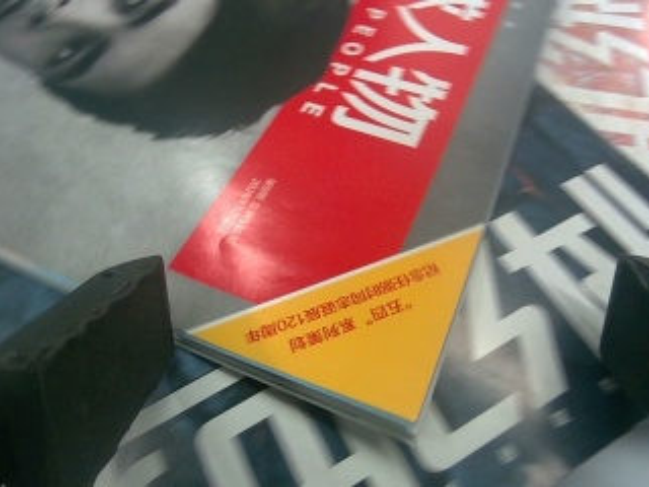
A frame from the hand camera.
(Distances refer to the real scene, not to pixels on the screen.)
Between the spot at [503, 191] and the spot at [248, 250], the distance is 64 mm.
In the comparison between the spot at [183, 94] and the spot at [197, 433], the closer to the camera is the spot at [197, 433].
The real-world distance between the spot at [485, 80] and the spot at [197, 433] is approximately 113 mm.
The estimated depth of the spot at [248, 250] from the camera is 94 mm.
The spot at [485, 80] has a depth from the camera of 120 mm.
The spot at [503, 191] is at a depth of 109 mm.
